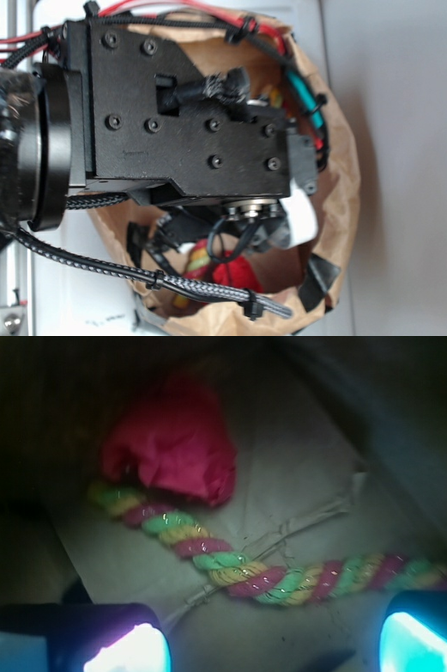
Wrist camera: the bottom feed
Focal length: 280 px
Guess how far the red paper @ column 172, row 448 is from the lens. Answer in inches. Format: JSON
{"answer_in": 4}
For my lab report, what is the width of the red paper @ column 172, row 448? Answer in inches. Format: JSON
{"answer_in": 2}
